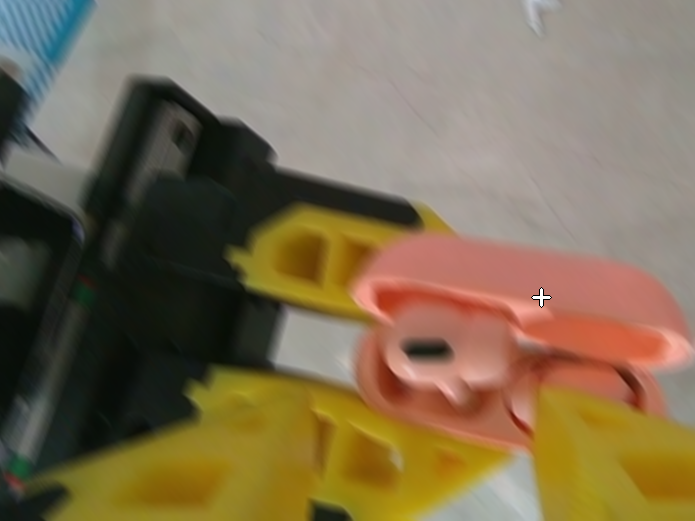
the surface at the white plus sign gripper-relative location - Right: 1.9 cm, up: 1.7 cm and forward: 0.9 cm
